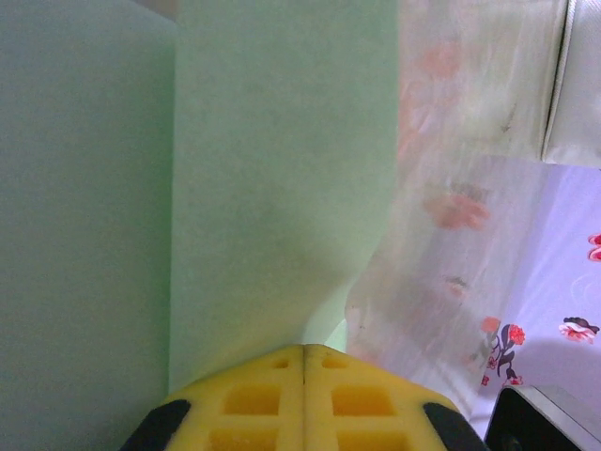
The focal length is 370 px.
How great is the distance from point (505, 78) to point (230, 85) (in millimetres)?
203

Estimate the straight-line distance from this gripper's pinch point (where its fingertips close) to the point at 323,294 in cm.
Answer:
1.3

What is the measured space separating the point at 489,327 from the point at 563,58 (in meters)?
0.311

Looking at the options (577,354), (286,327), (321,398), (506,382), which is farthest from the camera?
(506,382)

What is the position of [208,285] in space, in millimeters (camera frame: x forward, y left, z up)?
(70, 18, -11)

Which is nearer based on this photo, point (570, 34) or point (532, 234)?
point (570, 34)

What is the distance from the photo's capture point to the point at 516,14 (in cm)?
19.2

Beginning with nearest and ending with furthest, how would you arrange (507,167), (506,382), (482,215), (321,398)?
(321,398) → (482,215) → (507,167) → (506,382)

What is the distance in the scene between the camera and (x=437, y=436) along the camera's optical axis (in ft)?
0.180

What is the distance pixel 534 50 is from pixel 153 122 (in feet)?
0.938

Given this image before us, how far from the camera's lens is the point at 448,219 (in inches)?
7.42

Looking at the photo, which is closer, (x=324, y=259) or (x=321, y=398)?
(x=321, y=398)

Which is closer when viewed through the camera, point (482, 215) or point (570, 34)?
point (482, 215)

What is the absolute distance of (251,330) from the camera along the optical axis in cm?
8.1

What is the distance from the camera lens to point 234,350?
0.079 m

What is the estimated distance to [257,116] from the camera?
0.228 ft

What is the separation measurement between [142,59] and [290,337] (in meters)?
0.070

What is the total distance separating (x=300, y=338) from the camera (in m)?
0.097

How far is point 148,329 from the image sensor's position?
63 mm

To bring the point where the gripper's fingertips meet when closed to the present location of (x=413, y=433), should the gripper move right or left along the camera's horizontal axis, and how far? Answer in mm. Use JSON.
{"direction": "right", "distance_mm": 16}

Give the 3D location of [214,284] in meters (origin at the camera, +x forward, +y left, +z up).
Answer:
(0.071, 0.017, -0.011)

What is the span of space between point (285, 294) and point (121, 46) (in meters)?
0.059

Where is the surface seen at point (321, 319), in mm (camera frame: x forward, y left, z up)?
(103, -6, -26)

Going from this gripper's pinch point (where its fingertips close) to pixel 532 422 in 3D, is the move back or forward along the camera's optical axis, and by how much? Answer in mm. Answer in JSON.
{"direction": "forward", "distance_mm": 35}

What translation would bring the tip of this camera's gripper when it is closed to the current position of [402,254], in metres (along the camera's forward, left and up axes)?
(0.055, -0.040, 0.018)

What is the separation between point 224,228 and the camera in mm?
70

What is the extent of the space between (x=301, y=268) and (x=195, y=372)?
3.3 centimetres
